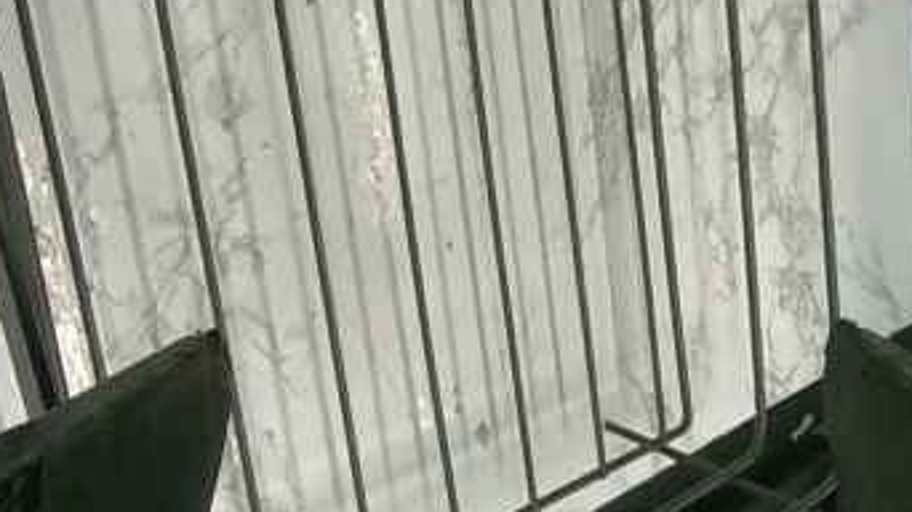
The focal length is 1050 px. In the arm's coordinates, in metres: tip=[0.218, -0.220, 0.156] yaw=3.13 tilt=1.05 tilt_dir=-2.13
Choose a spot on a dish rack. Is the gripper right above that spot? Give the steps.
Dish rack: pixel (393, 161)
Spot straight below the gripper: (127, 283)
Error right in the image ≈ 0.079 m
Error up in the image ≈ 0.031 m
Image right, in the arm's axes = (cos(yaw), sin(yaw)) = (cos(3.13), sin(3.13)) = (-1.000, 0.012)
Image up, in the arm's axes = (-sin(yaw), cos(yaw)) = (-0.012, -1.000)
Move = error right × image right + error up × image up = 0.079 × (-1.000, 0.012) + 0.031 × (-0.012, -1.000) = (-0.079, -0.030) m
Goal = tip + move = (0.218, -0.220) + (-0.079, -0.030) = (0.139, -0.250) m
Length of the move = √((-0.079)² + (-0.030)²) = 0.085 m
Lined up (within 0.02 m)? 0.085 ≥ 0.02, so no
